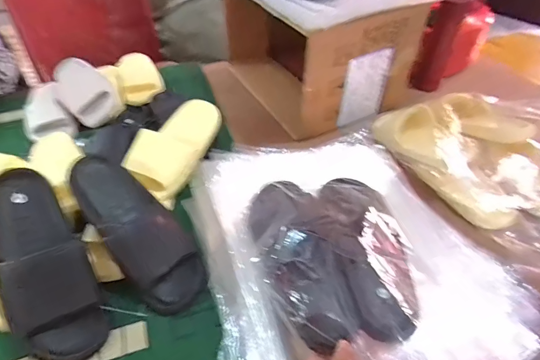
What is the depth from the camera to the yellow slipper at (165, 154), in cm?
66.9
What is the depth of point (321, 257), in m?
0.433
